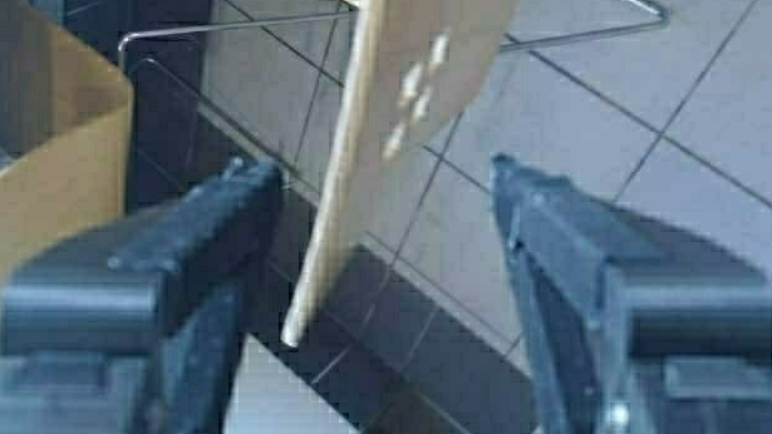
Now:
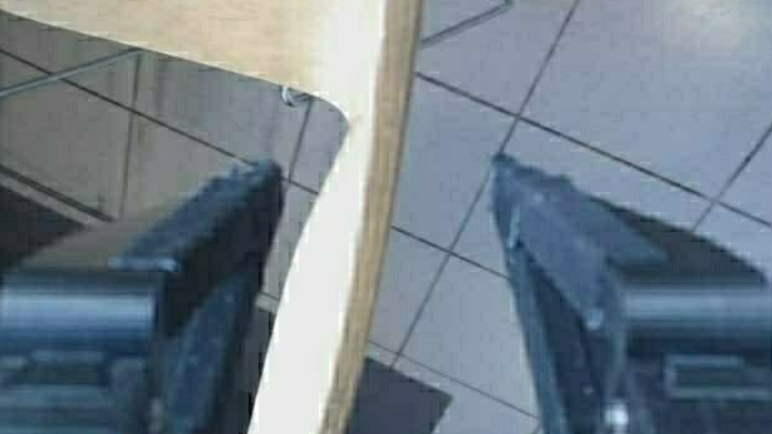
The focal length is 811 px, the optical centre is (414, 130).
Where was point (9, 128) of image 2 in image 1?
[221, 68]
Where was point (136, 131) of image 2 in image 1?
[321, 87]
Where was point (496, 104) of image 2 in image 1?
[641, 118]
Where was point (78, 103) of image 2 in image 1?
[279, 55]
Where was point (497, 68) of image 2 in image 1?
[647, 83]
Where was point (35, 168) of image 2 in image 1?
[234, 107]
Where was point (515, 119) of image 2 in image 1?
[657, 137]
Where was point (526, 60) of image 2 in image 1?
[675, 81]
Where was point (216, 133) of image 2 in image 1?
hidden
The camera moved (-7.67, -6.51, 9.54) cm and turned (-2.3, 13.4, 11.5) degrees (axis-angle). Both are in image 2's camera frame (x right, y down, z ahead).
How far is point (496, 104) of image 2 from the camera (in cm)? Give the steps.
In image 1: (641, 118)
Lens distortion: small
Corrected for the turn = (641, 118) rotated by (2.3, -13.4, -11.5) degrees = (437, 62)
Disparity in x = 437 - 496 = -59 px
Pixels from centre = 437 - 414 = 23 px
Depth = (focal length * move right - pixels from centre * move ahead) / disparity = (811 * (-7.67) - 23 * 9.54) / (-59) = (-6220.37 - 219.42) / (-59) = -6439.79 / (-59) = 109.1 cm
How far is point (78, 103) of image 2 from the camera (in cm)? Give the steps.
In image 1: (279, 55)
Lens distortion: small
Corrected for the turn = (279, 55) rotated by (2.3, -13.4, -11.5) degrees = (55, 66)
Disparity in y = 66 - 103 = -37 px
Pixels from centre = 66 - 130 = -64 px
Depth = (focal length * move down - pixels from centre * move ahead) / disparity = (811 * (-6.51) - (-64) * 9.54) / (-37) = (-5279.61 - (-610.56)) / (-37) = -4669.05 / (-37) = 126.2 cm
